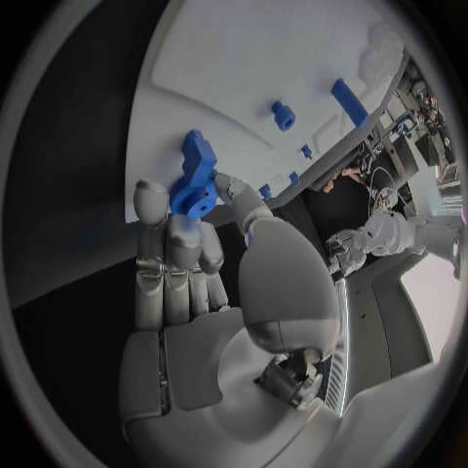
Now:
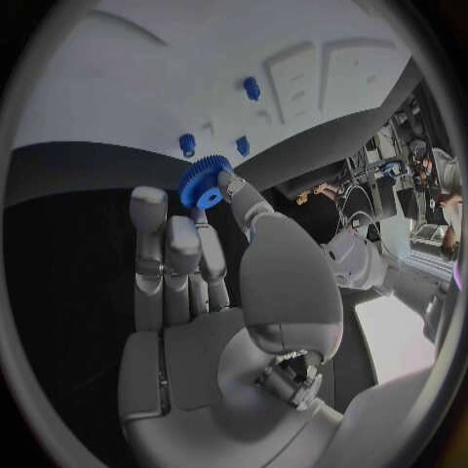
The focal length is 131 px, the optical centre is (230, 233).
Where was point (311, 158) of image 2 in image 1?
[334, 157]
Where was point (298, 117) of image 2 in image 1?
[327, 146]
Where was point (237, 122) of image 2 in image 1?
[292, 166]
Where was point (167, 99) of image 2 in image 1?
[263, 171]
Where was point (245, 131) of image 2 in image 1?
[295, 168]
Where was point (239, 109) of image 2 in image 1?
[295, 160]
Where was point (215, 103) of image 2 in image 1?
[285, 163]
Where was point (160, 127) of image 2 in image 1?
[252, 185]
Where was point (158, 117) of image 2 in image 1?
[254, 181]
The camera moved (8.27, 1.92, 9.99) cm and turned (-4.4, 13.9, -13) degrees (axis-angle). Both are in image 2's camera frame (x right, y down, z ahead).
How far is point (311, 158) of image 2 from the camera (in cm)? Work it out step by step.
Same point in image 1: (334, 157)
Lens distortion: too large to triangulate
Depth by eye ≈ 37.8 cm
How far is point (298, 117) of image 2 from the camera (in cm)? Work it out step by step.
Same point in image 1: (327, 146)
Lens distortion: too large to triangulate
Depth by eye ≈ 16.1 cm
